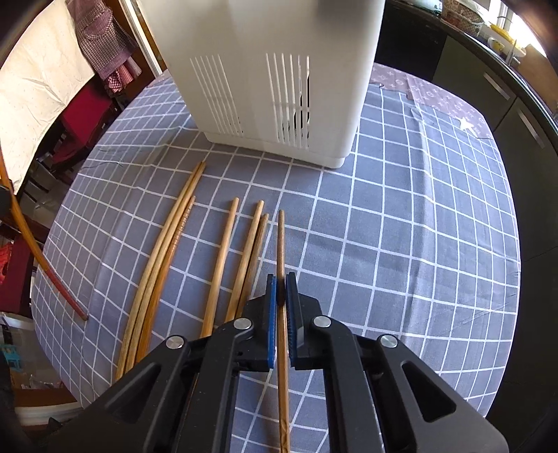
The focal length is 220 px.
Give a pixel on any cloth, and its distance along the optical axis in centimeters.
(419, 244), 13.7 centimeters

What is the distance between the camera and pixel (409, 310) (centimeters)? Just the number.
12.2

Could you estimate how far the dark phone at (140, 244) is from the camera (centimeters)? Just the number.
not in the image

Say which is more distant from the camera: the caddy at (279, 87) or pixel (160, 143).
pixel (160, 143)

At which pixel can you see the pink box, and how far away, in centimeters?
no pink box in this image

